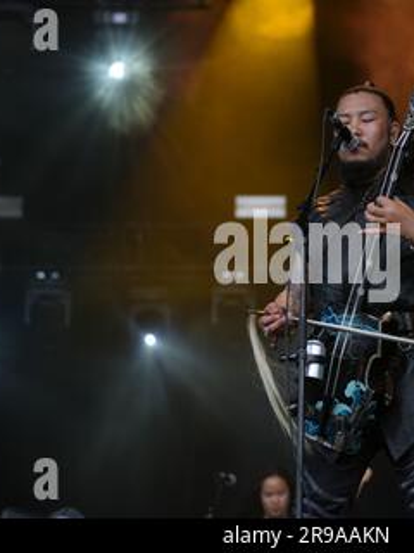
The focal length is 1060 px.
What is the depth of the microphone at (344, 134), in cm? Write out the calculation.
Edges: (336, 113), (345, 149)
True size across the line of sight ≈ 12.3 cm
Apparent size = √((345 - 336)² + (149 - 113)²) = 37 px
Distance = focal length · true size / apparent size = 1060 · 12.3 / 37 = 352.4 cm
